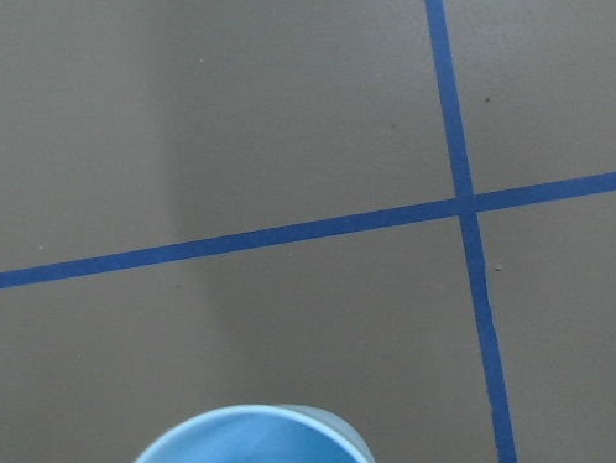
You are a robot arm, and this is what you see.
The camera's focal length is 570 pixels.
farthest of the point at (36, 165) and the point at (478, 322) = The point at (36, 165)
the point at (265, 266) camera depth = 34.1 centimeters
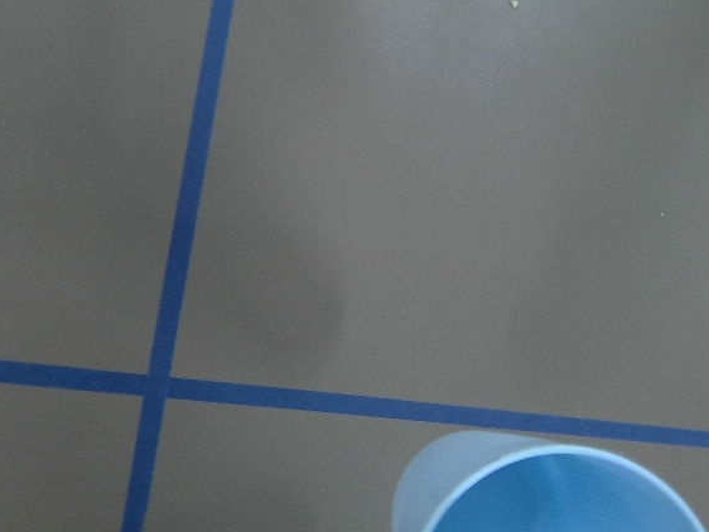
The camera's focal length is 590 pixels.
the point at (439, 325) camera depth = 31.2 centimeters
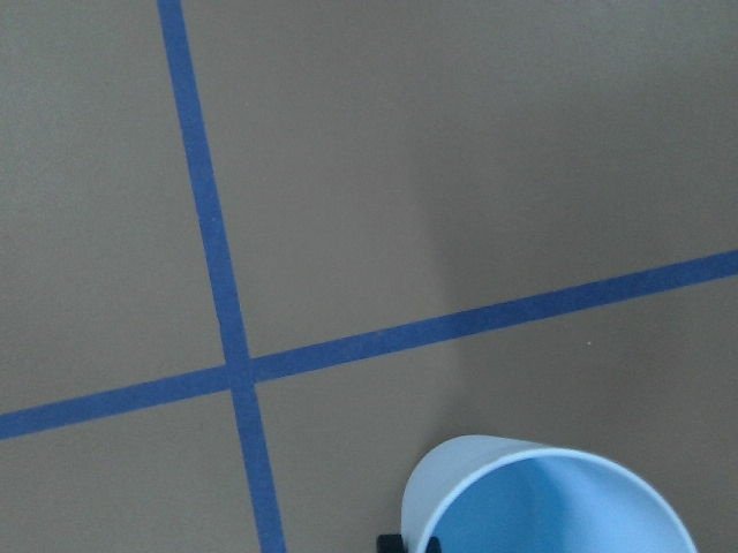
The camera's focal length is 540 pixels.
the point at (156, 448) camera depth = 21.9 centimeters
